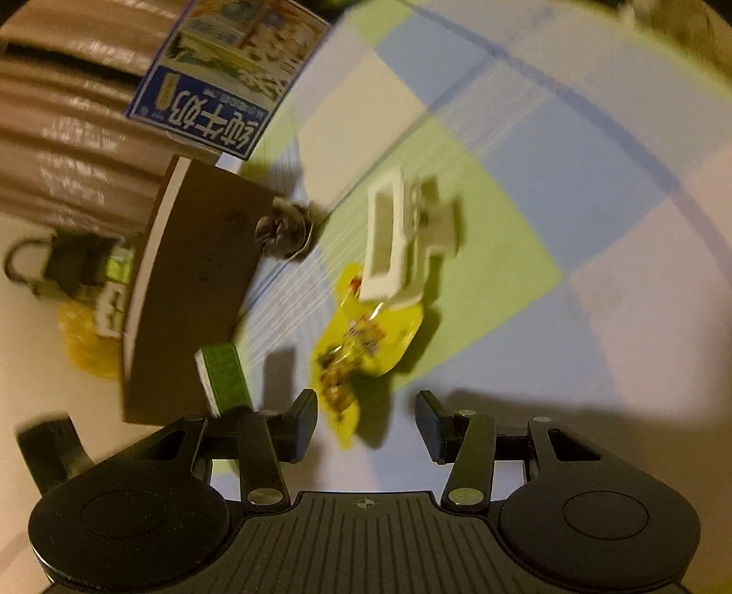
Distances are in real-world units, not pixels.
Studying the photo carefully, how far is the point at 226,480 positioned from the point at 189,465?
364 mm

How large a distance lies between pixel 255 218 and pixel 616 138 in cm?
34.6

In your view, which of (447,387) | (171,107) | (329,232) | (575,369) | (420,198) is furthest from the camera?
(171,107)

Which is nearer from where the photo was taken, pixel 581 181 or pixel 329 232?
pixel 581 181

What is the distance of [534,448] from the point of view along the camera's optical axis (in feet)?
0.235

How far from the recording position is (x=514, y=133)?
0.178 metres

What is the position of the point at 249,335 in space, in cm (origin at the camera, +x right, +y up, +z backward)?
(-13.3, -2.3, -37.6)

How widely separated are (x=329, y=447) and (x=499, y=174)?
221mm

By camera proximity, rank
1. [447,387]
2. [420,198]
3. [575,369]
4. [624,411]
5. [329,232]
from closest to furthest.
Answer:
1. [624,411]
2. [575,369]
3. [447,387]
4. [420,198]
5. [329,232]

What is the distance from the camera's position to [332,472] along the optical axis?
0.234 meters

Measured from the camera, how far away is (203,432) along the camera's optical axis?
0.267ft

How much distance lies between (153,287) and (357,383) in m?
0.252

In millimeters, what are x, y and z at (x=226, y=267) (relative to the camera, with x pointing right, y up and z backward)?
(-158, 55, -366)

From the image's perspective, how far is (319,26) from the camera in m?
0.399

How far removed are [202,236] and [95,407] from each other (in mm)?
1733

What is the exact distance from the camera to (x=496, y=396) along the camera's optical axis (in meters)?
0.161

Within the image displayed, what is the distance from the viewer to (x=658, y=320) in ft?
0.354

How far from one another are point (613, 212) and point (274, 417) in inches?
6.83

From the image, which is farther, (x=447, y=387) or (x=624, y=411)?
(x=447, y=387)

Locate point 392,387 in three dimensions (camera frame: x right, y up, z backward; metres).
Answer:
(0.017, -0.045, -0.212)

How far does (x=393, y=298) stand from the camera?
0.198 m

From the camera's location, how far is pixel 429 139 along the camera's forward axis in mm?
230

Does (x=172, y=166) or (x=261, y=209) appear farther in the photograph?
(x=172, y=166)
